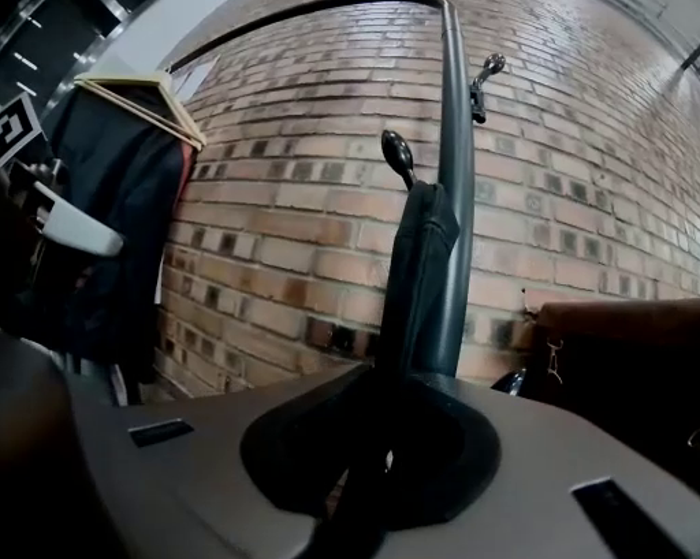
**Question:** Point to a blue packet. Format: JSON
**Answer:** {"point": null}

